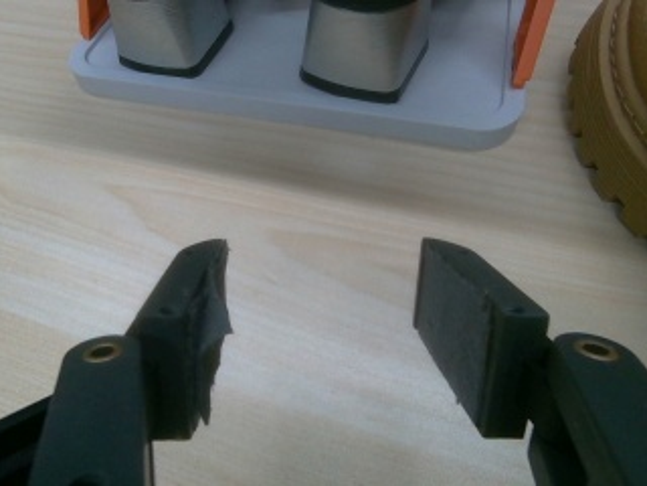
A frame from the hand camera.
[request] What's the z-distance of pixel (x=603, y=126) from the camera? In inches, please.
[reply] 7.2
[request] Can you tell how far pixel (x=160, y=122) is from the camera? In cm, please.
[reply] 21.9
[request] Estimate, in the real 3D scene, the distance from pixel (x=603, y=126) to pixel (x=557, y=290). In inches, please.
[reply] 2.7
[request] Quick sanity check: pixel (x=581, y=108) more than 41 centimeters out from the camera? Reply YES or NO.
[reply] NO.
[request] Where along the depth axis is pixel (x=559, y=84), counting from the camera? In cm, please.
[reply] 22.4
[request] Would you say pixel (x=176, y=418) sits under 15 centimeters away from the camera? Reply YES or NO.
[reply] YES.
